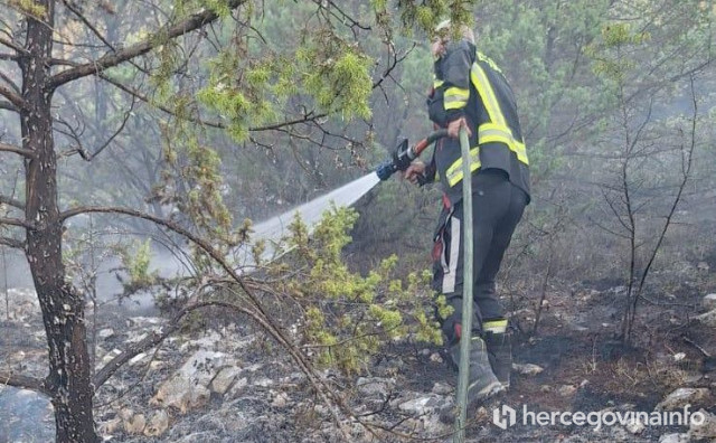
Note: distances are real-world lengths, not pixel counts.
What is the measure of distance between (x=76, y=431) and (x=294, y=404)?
5.00 feet

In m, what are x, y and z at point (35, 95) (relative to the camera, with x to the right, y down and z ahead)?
(-1.29, -0.50, 2.89)

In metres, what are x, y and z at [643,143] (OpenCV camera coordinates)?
(3.45, -0.94, 8.73)

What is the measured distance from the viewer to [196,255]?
4.23 m

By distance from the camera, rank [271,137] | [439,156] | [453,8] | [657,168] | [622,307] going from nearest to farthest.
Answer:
[453,8], [439,156], [622,307], [271,137], [657,168]

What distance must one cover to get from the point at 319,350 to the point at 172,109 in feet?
4.52

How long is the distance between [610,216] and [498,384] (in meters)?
4.67

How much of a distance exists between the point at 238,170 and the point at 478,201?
3448mm

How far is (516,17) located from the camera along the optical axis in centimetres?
770

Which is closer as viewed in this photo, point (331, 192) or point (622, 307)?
point (622, 307)

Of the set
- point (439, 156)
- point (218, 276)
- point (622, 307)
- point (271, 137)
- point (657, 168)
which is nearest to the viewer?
point (218, 276)

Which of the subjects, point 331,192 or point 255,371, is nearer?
point 255,371

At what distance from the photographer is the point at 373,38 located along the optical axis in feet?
23.3

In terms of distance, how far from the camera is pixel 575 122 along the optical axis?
7836 millimetres

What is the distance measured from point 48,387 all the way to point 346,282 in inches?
60.7

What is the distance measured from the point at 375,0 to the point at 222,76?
2.12 ft

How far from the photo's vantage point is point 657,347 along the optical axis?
4332mm

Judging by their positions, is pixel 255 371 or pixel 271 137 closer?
pixel 255 371

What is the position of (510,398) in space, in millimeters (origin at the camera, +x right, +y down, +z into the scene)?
(875, 1016, 4148)

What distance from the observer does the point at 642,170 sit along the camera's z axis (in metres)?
9.16

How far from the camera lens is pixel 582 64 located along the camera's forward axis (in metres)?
7.71

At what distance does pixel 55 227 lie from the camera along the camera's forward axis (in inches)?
116

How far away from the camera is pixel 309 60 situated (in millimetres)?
2850
